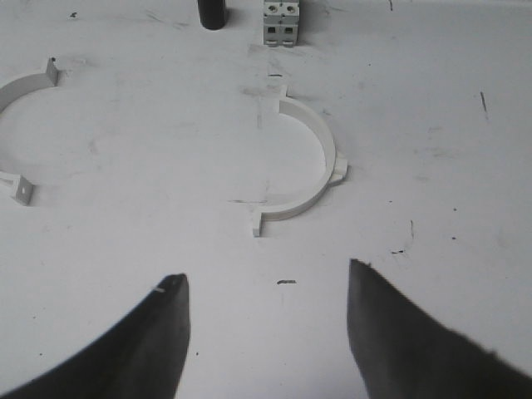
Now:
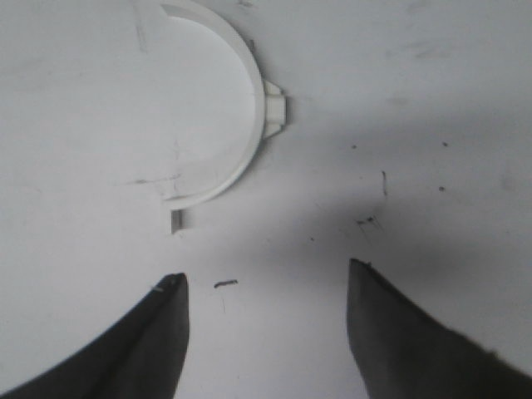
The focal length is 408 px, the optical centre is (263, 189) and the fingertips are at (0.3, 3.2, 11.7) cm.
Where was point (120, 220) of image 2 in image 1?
[218, 224]
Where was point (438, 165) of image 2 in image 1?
[451, 222]
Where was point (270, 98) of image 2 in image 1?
[338, 158]
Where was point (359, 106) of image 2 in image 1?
[395, 177]
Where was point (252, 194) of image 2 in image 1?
[316, 220]
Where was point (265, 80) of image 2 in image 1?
[336, 149]
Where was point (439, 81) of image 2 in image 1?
[449, 171]
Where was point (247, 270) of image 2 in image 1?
[304, 274]
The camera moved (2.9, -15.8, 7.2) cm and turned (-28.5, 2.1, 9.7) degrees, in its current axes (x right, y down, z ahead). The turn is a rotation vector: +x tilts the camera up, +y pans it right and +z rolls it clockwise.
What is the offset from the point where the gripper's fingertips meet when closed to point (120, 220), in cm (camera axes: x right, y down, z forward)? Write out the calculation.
In image 1: (218, 224)
Lens distortion: small
Corrected for the turn = (218, 224) rotated by (28.5, -2.1, -9.7) degrees = (187, 21)
Disparity in y = 21 - 220 = -199 px
Pixels from centre = 21 - 189 = -168 px
Depth = (focal length * move down - pixels from centre * move ahead) / disparity = (408 * (-15.8) - (-168) * 7.2) / (-199) = (-6446.4 - (-1209.6)) / (-199) = -5236.8 / (-199) = 26.3 cm
Right of the camera = (x - centre x) * depth / focal length = (120 - 263) * 26.3 / 408 = -9.2 cm
Down from the camera = (y - centre y) * depth / focal length = (220 - 189) * 26.3 / 408 = 2.0 cm
From the fingertips = (right, down, depth) - fingertips = (-9.2, 2.0, 26.3) - (0.3, 3.2, 11.7) = (-9.5, -1.2, 14.6) cm
Between the fingers? no
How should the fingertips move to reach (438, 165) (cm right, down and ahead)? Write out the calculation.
In image 1: (451, 222)
Lens distortion: small
Corrected for the turn = (451, 222) rotated by (28.5, -2.1, -9.7) degrees = (437, -25)
Disparity in y = -25 - 165 = -190 px
Pixels from centre = -25 - 189 = -214 px
Depth = (focal length * move down - pixels from centre * move ahead) / disparity = (408 * (-15.8) - (-214) * 7.2) / (-190) = (-6446.4 - (-1540.8)) / (-190) = -4905.6 / (-190) = 25.8 cm
Right of the camera = (x - centre x) * depth / focal length = (438 - 263) * 25.8 / 408 = 11.1 cm
Down from the camera = (y - centre y) * depth / focal length = (165 - 189) * 25.8 / 408 = -1.5 cm
From the fingertips = (right, down, depth) - fingertips = (11.1, -1.5, 25.8) - (0.3, 3.2, 11.7) = (10.8, -4.7, 14.1) cm
Between the fingers? no
